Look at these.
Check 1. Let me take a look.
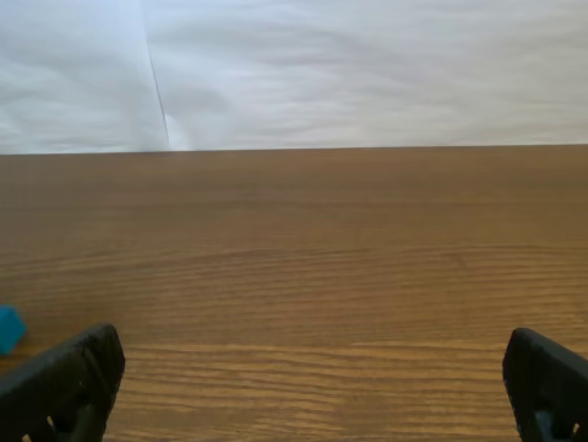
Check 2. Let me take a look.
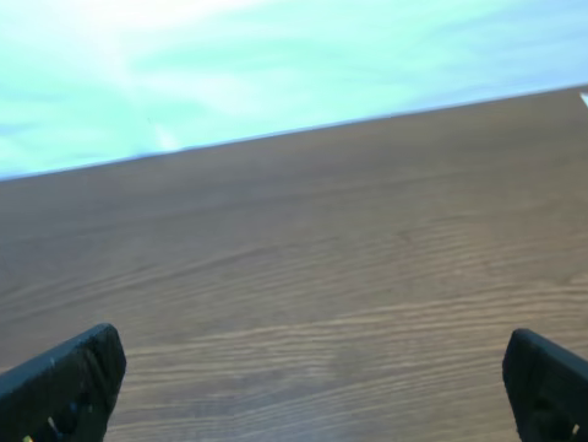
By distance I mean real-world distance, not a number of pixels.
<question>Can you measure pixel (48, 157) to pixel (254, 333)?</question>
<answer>Close to 536 millimetres.</answer>
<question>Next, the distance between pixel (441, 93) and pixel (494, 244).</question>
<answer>~320 millimetres</answer>
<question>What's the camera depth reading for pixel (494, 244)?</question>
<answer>Around 494 millimetres.</answer>
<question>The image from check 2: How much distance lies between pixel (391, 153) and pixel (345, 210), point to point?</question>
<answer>I get 147 millimetres.</answer>
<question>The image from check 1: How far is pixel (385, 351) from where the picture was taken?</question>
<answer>The camera is 296 millimetres from pixel (385, 351).</answer>
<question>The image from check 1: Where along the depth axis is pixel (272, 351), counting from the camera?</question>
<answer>Roughly 303 millimetres.</answer>
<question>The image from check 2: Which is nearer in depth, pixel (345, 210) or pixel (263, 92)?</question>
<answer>Pixel (345, 210) is nearer the lens.</answer>
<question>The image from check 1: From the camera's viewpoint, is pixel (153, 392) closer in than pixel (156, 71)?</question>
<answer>Yes.</answer>
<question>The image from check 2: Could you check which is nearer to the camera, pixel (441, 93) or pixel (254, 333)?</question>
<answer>Pixel (254, 333) is nearer the lens.</answer>
